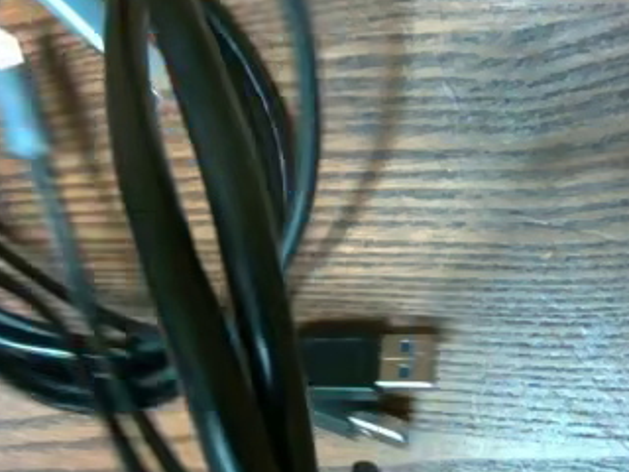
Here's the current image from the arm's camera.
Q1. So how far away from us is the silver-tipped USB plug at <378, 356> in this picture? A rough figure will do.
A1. 154mm

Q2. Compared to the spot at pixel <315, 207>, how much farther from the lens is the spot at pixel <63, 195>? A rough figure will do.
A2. 32mm

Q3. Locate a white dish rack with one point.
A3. I can't see the white dish rack here.

